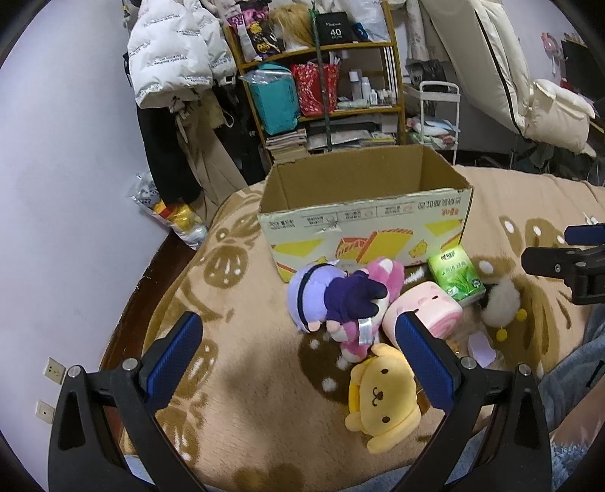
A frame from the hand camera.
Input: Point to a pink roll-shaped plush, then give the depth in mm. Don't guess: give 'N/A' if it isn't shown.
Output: (427, 307), 194 mm
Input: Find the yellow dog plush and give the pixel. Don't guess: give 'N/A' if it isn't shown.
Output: (378, 397)
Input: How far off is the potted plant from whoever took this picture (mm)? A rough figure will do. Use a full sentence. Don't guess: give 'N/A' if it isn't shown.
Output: N/A
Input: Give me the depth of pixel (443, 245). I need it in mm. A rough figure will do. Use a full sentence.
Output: The depth of pixel (443, 245) is 261 mm.
